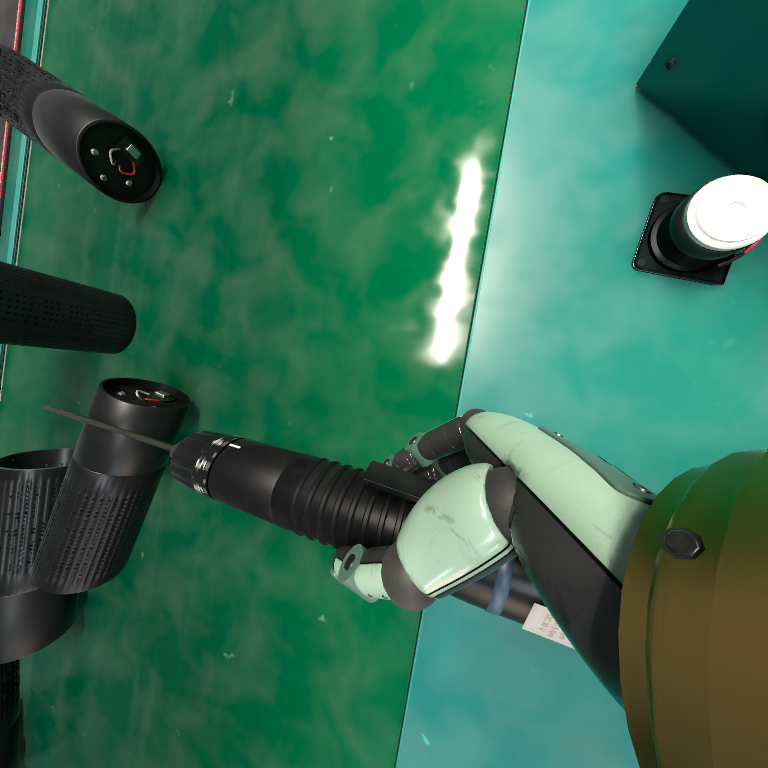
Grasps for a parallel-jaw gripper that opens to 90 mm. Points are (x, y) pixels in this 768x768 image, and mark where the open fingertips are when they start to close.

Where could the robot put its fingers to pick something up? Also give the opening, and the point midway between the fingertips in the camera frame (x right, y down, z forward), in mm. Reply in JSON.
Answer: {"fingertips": [[126, 443], [161, 377]], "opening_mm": 64, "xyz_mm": [-191, 22, 221]}

